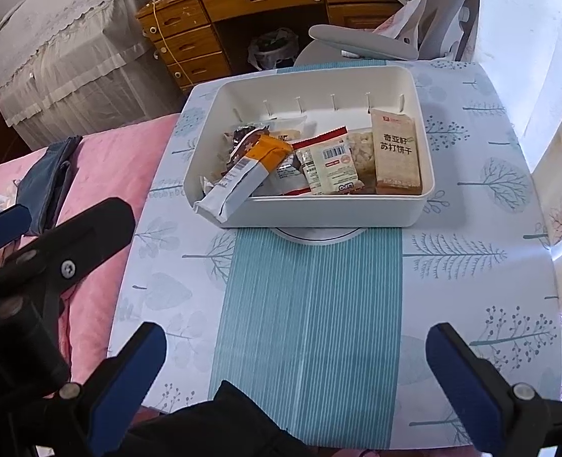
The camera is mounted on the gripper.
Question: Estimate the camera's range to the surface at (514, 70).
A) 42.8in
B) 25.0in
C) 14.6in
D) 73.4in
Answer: C

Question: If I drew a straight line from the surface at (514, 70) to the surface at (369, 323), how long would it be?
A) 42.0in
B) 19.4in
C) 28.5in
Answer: B

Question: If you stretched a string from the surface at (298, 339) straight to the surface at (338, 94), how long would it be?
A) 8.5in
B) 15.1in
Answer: B

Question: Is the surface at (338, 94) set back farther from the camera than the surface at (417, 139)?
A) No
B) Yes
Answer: B

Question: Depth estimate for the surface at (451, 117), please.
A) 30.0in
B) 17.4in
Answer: B

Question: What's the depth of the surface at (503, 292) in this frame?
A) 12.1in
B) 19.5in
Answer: A

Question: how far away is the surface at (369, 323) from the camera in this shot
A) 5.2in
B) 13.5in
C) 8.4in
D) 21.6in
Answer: B

